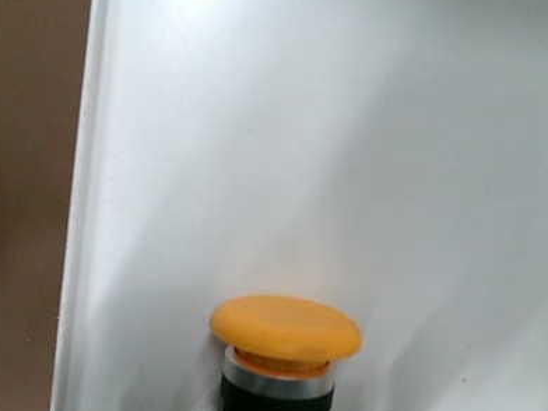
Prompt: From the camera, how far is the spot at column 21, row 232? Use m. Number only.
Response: 0.357

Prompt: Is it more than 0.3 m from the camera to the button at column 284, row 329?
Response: no

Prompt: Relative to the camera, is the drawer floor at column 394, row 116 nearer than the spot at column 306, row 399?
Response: no

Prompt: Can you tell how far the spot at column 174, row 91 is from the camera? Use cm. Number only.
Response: 15.5

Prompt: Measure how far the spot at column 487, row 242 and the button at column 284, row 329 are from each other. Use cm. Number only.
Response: 7.6

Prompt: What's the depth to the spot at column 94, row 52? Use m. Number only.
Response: 0.155

